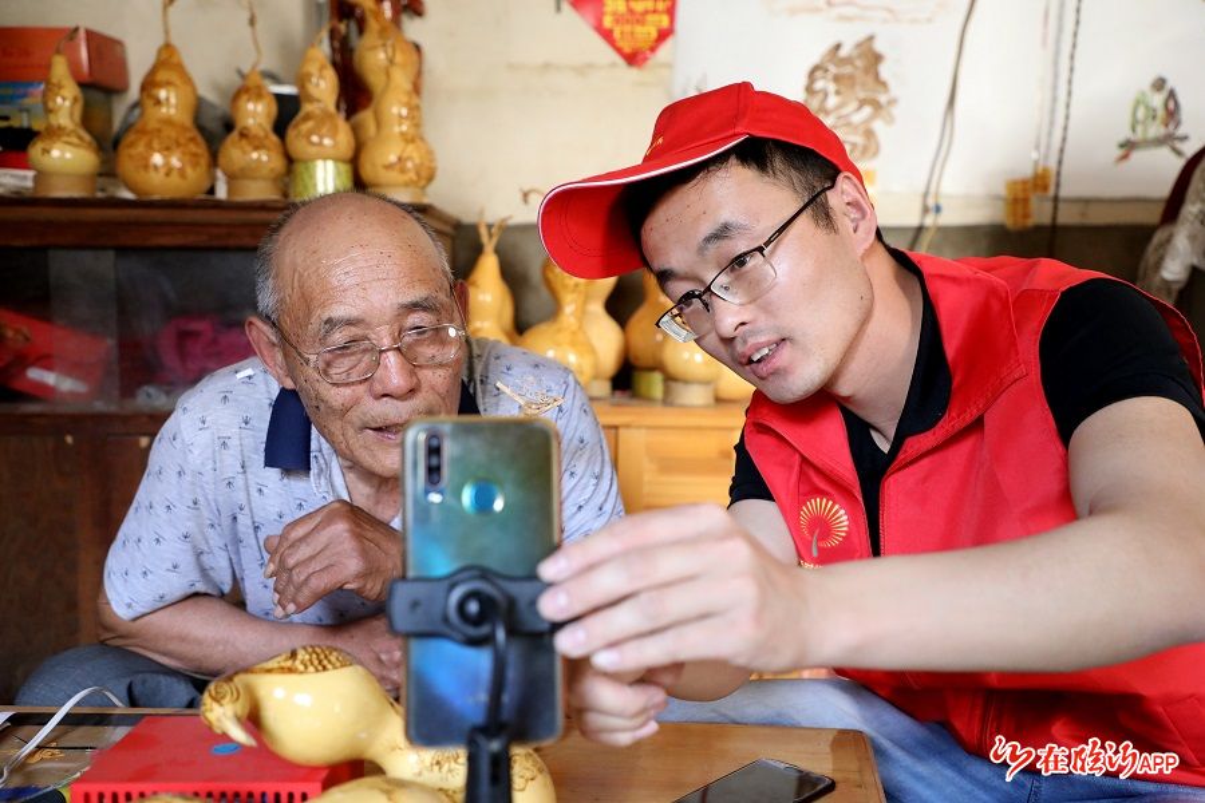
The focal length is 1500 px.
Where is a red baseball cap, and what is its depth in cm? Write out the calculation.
Pixel: (672, 146)
Opposite edges: (544, 245), (801, 103)
Apparent size = √((801 - 544)² + (245 - 103)²) = 294 px
Actual size ≈ 21.4 cm
Depth = focal length · actual size / apparent size = 1500 · 21.4 / 294 = 109.2 cm
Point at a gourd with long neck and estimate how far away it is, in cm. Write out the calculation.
Pixel: (398, 143)
Opposite edges: (395, 62), (399, 200)
Apparent size = √((399 - 395)² + (200 - 62)²) = 138 px
Actual size ≈ 17.4 cm
Depth = focal length · actual size / apparent size = 1500 · 17.4 / 138 = 189.1 cm
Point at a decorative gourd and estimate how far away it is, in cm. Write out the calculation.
Pixel: (319, 131)
Opposite edges: (319, 31), (320, 194)
Apparent size = √((320 - 319)² + (194 - 31)²) = 163 px
Actual size ≈ 20.4 cm
Depth = focal length · actual size / apparent size = 1500 · 20.4 / 163 = 187.7 cm
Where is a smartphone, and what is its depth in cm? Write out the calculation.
Pixel: (488, 531)
Opposite edges: (463, 743), (477, 416)
Apparent size = √((477 - 463)² + (743 - 416)²) = 327 px
Actual size ≈ 16.3 cm
Depth = focal length · actual size / apparent size = 1500 · 16.3 / 327 = 74.8 cm
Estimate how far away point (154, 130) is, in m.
1.858
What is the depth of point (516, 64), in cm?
211.5
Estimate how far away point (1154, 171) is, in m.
2.059
